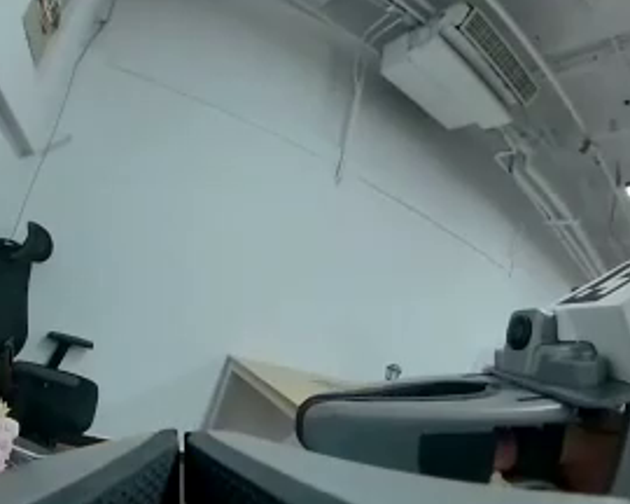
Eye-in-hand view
Guess how far the spot at pixel (465, 360) is from the lens. Use centimetres. Digits only.
365

Need the closer of the spot at pixel (159, 295) and the spot at pixel (299, 80) to the camera.
spot at pixel (159, 295)

How far does the camera sit from the spot at pixel (12, 367), in centimetres? Digits only.
91

what is distance of the spot at pixel (215, 215) to the camera
Use centimetres. Digits only.
198

Tell me how far into the scene the spot at pixel (180, 383) sits, measured from the camera. Use centimetres. Digits only.
184

Compute the depth of the spot at pixel (138, 323) in camera coordinates. Use centimetres. Digits only.
169

How far apart are the spot at pixel (465, 360) and the spot at pixel (138, 323) in real space, point to point, in centimetres? Digits only.
323

Estimate, in the real 3D scene, the distance from the spot at pixel (12, 367) to the spot at pixel (180, 383). Use centimetres. Digits only.
104

